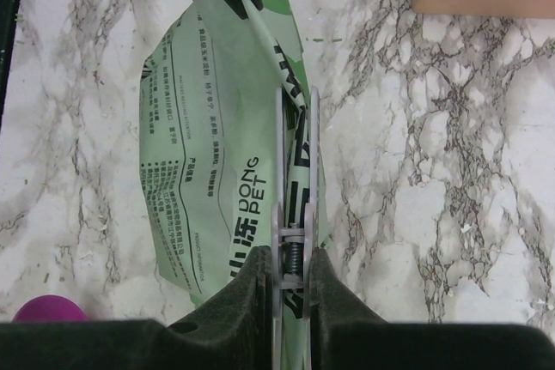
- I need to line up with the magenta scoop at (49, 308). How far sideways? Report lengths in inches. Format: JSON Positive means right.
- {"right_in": -7.0}
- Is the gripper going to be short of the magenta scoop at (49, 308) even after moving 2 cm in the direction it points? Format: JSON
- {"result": true}
